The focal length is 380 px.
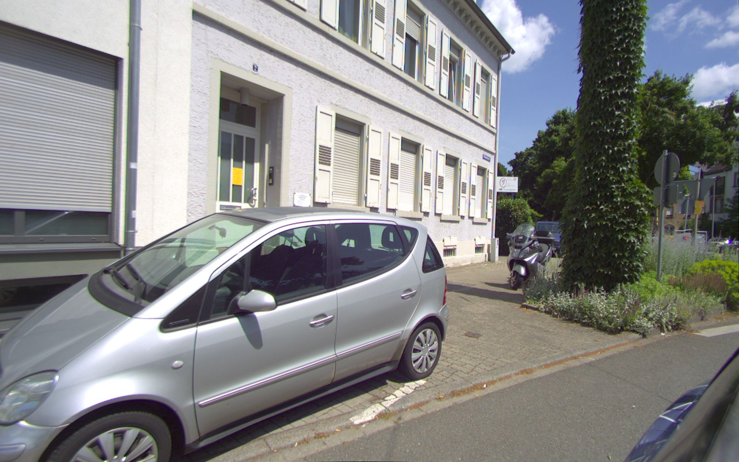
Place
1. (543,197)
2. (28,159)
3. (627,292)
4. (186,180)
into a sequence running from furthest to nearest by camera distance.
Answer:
1. (543,197)
2. (627,292)
3. (186,180)
4. (28,159)

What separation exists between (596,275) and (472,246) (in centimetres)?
740

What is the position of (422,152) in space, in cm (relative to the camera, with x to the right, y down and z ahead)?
(165, -204, 1093)

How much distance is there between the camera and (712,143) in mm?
21496

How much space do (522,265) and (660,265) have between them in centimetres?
284

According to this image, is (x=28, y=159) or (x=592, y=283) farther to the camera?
(x=592, y=283)

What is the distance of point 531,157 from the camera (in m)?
62.3

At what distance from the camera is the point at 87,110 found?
4832 mm

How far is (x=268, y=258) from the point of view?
3.96 metres

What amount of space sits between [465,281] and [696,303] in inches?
177

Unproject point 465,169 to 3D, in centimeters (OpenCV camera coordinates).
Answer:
(349, -189, 1320)

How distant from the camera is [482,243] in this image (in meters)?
14.6

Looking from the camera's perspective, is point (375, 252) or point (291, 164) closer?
point (375, 252)

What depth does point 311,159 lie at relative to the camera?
7.65 metres

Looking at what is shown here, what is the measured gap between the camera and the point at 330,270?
4.55m

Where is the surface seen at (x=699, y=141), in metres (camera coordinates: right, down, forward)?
(18.71, -4.56, 21.33)

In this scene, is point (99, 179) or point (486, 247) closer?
point (99, 179)

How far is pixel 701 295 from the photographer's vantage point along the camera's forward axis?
658 centimetres

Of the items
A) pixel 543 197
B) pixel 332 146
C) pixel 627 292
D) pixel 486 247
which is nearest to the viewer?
pixel 627 292

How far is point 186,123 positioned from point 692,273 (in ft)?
29.0

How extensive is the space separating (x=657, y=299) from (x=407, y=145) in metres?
6.69

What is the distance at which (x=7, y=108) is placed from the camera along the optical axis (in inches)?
168

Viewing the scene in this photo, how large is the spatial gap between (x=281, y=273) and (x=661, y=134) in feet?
89.5
